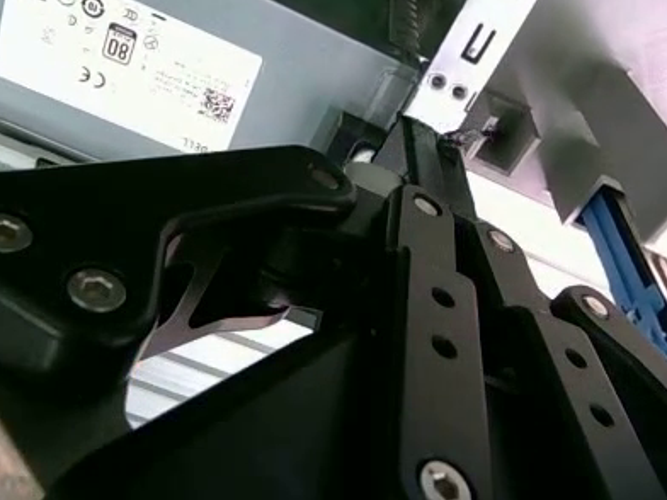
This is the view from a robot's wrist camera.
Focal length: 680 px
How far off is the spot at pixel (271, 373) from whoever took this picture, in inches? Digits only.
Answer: 3.2
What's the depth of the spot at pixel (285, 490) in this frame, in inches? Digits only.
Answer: 2.6
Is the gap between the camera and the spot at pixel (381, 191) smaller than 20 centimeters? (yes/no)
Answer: Yes.
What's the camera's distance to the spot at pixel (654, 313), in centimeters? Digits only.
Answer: 27.9
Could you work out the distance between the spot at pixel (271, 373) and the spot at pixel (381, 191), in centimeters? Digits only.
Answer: 5.8
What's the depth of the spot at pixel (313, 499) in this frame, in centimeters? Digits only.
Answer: 6.7
